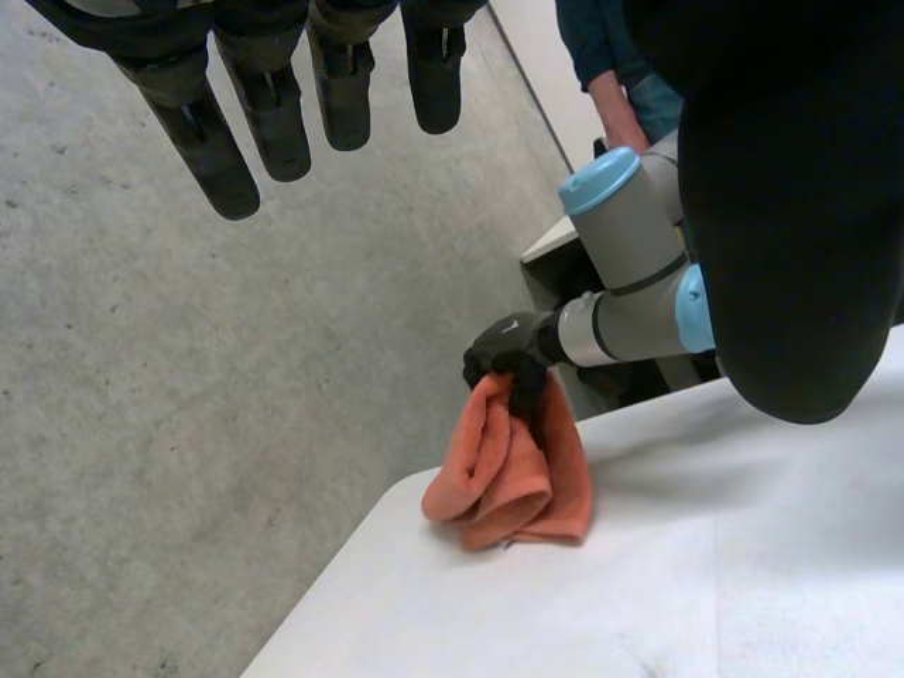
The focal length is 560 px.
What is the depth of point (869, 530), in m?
0.377
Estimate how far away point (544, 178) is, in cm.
230.8
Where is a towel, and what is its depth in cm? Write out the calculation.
Position in the image: (506, 486)
Opposite edges: (500, 374), (509, 540)
Span in the image = √((509 − 500)² + (540 − 374)²) = 166 px
Real span ≈ 17.9 cm
Depth = focal length × real span / span in the image = 560 × 17.9 / 166 = 60.4 cm
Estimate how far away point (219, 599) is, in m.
0.657
